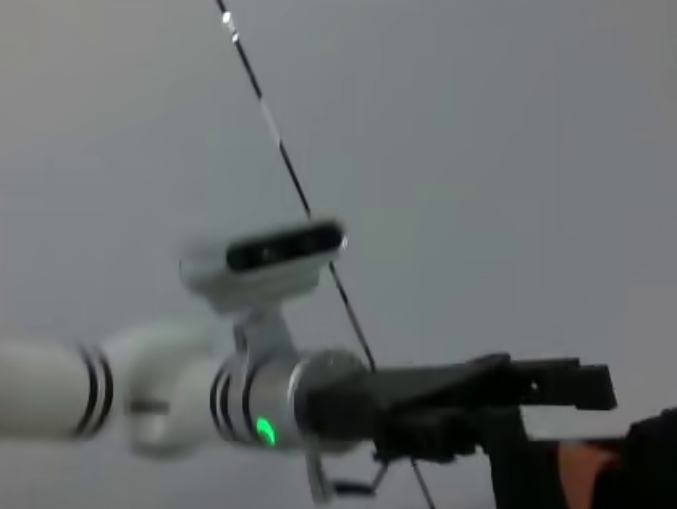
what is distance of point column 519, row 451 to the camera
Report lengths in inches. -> That's 13.6 in.
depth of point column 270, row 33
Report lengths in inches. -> Looks like 32.0 in.
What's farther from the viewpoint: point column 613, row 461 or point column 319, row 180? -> Point column 319, row 180 is more distant.
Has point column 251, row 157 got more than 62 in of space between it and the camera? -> no
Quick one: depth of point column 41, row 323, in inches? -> Roughly 32.0 in from the viewpoint.
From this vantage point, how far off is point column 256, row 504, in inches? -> Somewhere near 33.3 in.
